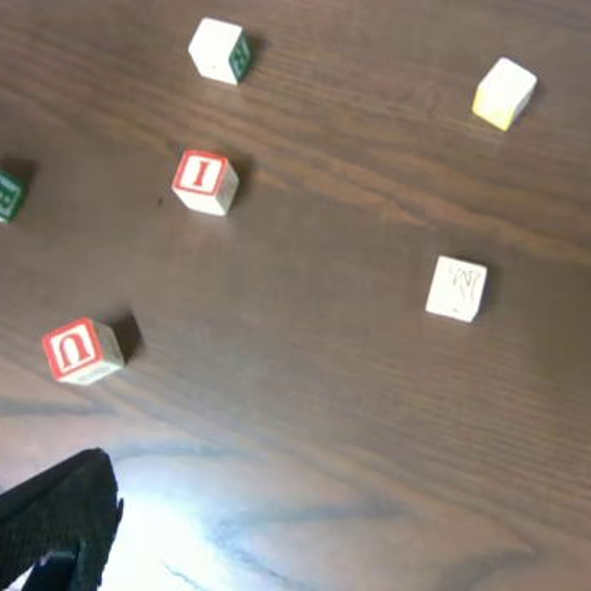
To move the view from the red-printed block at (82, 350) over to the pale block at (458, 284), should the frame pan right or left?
right

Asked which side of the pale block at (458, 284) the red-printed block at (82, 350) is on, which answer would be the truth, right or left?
left

